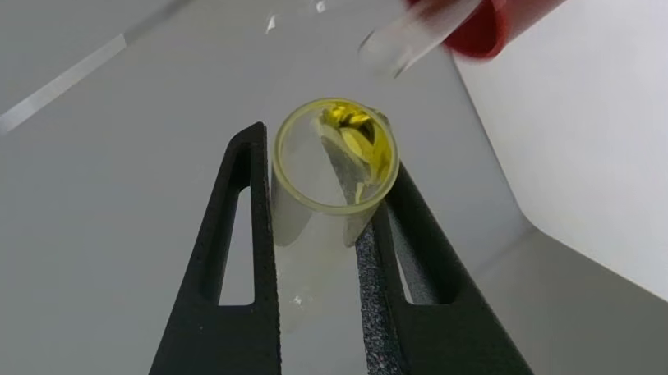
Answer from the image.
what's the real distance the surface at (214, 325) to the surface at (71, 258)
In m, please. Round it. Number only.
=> 0.41
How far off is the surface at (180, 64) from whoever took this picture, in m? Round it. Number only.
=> 0.40
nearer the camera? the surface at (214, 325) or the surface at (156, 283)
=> surface at (214, 325)
